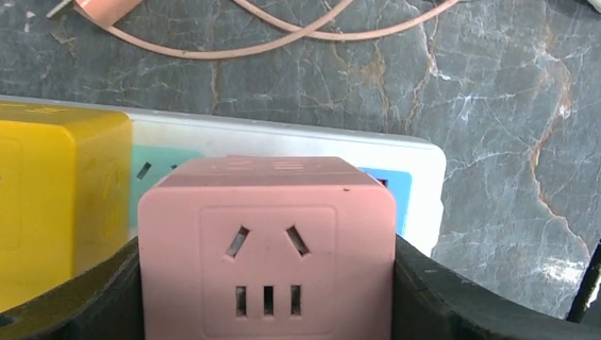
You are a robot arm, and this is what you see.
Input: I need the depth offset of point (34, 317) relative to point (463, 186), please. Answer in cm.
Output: About -14.9cm
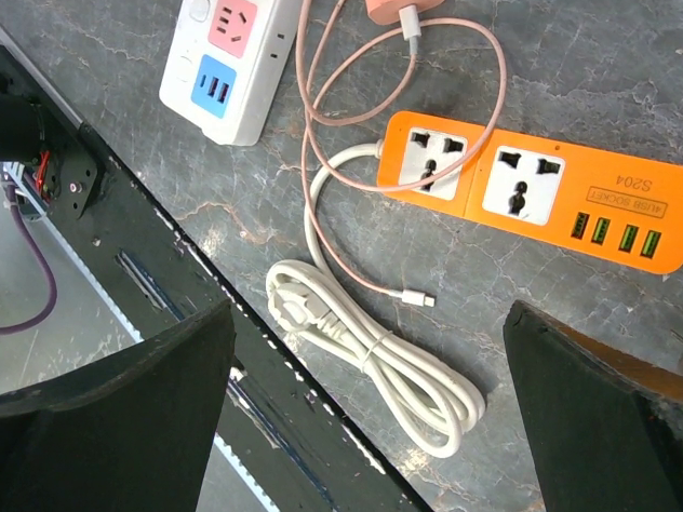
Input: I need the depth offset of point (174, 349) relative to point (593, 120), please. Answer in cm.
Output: About -12.6cm
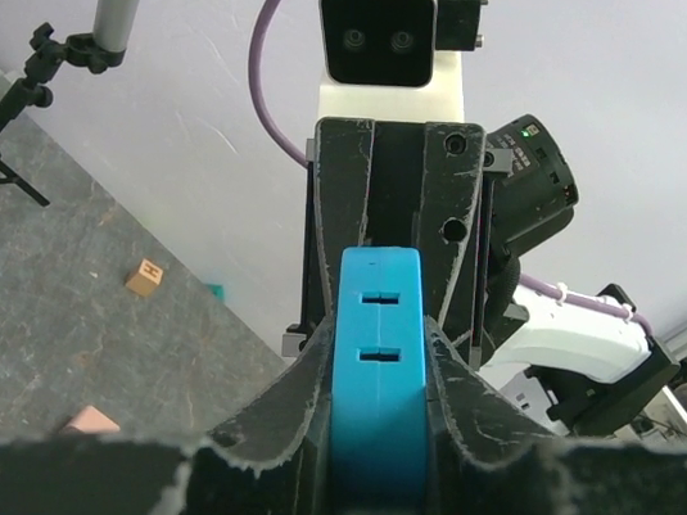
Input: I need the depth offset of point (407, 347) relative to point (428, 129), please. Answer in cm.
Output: About -9.9cm
